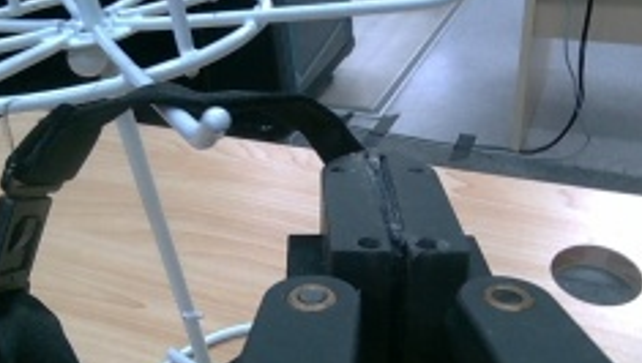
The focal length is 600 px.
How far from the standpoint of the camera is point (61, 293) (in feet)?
1.222

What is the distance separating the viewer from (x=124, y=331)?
0.341 meters

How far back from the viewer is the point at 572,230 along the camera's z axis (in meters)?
0.373

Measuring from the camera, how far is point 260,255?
38.1 cm

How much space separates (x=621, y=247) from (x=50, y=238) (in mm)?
377

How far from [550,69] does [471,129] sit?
0.270 m

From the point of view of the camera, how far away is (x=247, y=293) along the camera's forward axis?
356 mm

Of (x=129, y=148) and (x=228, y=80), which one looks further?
(x=228, y=80)

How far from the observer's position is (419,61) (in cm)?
213.4

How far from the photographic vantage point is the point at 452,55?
213.0cm

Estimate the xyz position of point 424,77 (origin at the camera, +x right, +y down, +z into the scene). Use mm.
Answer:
(355, -355, 2022)

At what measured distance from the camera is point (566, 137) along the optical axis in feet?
5.419

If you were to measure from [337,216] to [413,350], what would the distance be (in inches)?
0.87

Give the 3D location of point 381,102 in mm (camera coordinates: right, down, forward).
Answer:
(195, -256, 1917)

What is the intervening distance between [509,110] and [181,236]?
1.546 metres

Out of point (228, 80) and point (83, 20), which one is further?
point (228, 80)

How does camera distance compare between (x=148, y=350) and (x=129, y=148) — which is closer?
(x=129, y=148)
